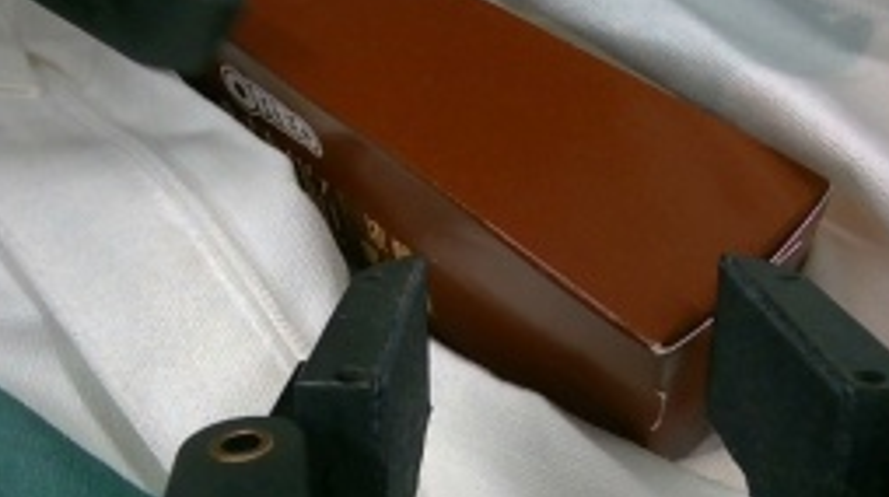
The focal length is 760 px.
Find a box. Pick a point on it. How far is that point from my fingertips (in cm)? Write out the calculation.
Where the fingertips would meet: pixel (566, 309), depth ≈ 11.2 cm
Box: pixel (519, 162), depth ≈ 13.5 cm
Ahead = object depth − fingertip depth = 13.5 − 11.2 = 2.3 cm
Right of the fingertips ≈ -0.6 cm
Down from the fingertips ≈ -2.5 cm
Distance = √(ahead² + right² + down²) = √(2.3² + (-0.6)² + (-2.5)²) = 3.4 cm
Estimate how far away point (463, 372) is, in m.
0.133
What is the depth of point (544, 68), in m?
0.151
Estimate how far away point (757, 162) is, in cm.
13.4
